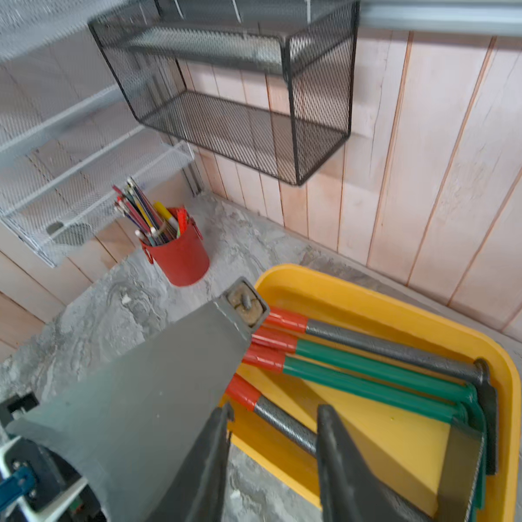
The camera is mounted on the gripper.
[request] Does the red grip seen at <241, 390> sit on the left-hand side of the gripper in this picture?
A) No
B) Yes
[reply] B
[request] Robot self-check: advance 10 cm in gripper direction; still short of the red grip seen at <241, 390>?
A) Yes
B) No
[reply] A
